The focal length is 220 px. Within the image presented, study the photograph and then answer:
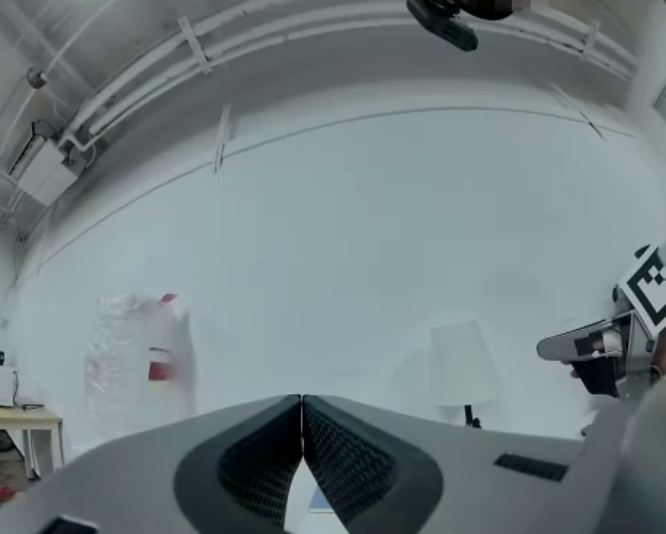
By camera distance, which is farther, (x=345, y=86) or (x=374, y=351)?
(x=345, y=86)

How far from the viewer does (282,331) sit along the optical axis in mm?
638

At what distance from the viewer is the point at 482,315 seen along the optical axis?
1.891ft

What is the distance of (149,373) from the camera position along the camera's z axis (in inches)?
18.09

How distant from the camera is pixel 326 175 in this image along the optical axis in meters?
0.872

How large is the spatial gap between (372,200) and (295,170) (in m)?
0.369

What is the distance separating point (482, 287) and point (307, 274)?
0.545 meters

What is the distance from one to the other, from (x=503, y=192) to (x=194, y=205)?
4.416 ft

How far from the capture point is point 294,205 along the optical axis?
32.65 inches

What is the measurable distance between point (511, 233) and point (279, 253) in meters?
0.810

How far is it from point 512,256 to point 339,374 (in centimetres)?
66.8

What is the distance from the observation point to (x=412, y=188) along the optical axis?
0.787 m

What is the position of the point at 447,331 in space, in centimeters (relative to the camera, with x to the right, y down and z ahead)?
(25.6, 13.8, 45.3)

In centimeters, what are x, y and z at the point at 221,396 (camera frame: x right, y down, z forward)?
(-34.6, 40.9, 57.0)

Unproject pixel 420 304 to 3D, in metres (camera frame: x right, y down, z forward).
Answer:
(0.256, 0.107, 0.615)

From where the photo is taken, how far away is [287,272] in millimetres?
716

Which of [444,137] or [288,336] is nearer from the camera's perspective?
[288,336]

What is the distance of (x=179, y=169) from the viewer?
1.101m

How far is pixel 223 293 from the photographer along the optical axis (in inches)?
28.35

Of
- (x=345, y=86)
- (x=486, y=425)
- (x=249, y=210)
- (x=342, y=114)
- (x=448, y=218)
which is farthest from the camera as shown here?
(x=345, y=86)

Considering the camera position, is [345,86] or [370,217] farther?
[345,86]

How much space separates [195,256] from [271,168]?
1.708ft

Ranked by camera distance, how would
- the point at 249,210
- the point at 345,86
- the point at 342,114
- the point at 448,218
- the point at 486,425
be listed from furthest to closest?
the point at 345,86, the point at 342,114, the point at 249,210, the point at 448,218, the point at 486,425
